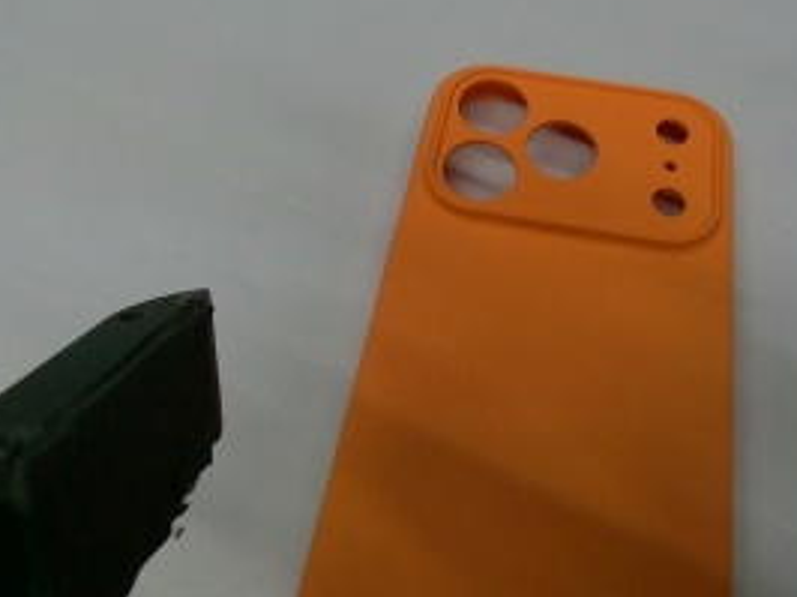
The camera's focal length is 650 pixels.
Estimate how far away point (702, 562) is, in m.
0.118
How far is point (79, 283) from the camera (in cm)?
15.2
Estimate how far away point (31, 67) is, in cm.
18.3
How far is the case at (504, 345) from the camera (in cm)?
13.7
